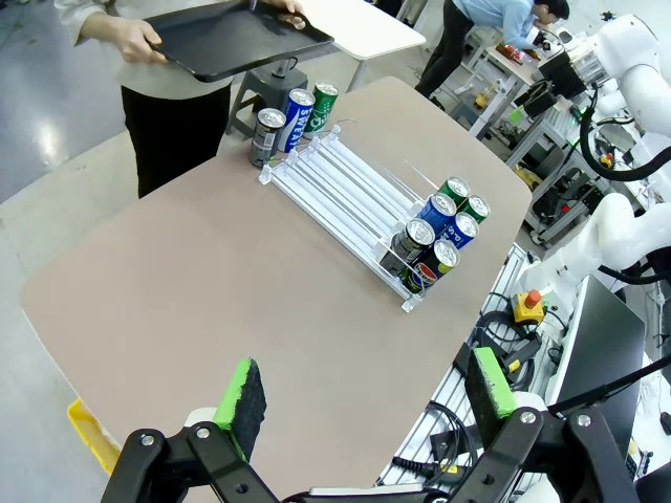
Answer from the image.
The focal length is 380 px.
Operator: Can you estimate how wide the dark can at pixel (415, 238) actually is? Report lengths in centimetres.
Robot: ~5.3 cm.
